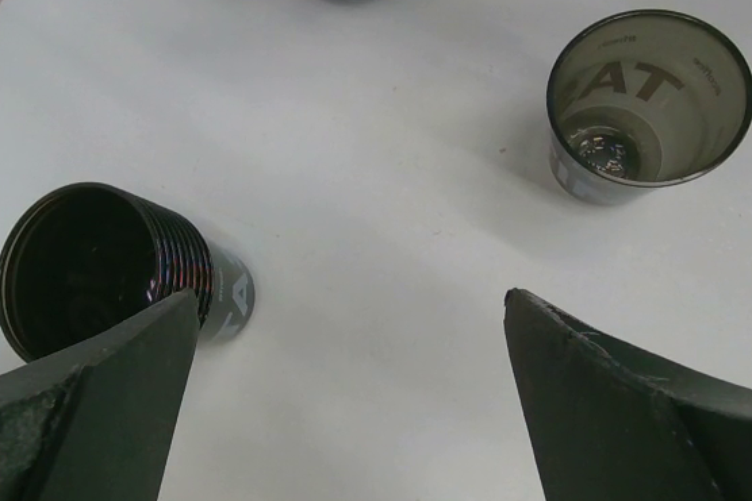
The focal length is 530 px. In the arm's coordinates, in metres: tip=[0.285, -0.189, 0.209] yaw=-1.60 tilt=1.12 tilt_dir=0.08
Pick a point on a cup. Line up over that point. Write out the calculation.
Cup: at (649, 96)
Where the gripper would land: (423, 338)
Gap right in the image ≈ 0.140 m
Gap up in the image ≈ 0.133 m
Image right, in the arm's axes = (cos(yaw), sin(yaw)) = (cos(-1.60), sin(-1.60)) = (-0.029, -1.000)
Image up, in the arm's axes = (-sin(yaw), cos(yaw)) = (1.000, -0.029)
Move = gap right × image right + gap up × image up = 0.140 × (-0.029, -1.000) + 0.133 × (1.000, -0.029) = (0.129, -0.144) m
Goal = tip + move = (0.285, -0.189) + (0.129, -0.144) = (0.414, -0.333) m
Distance to move = √(0.129² + (-0.144)²) = 0.193 m
Lined up before moving (within 0.02 m)? 0.193 ≥ 0.02, so no
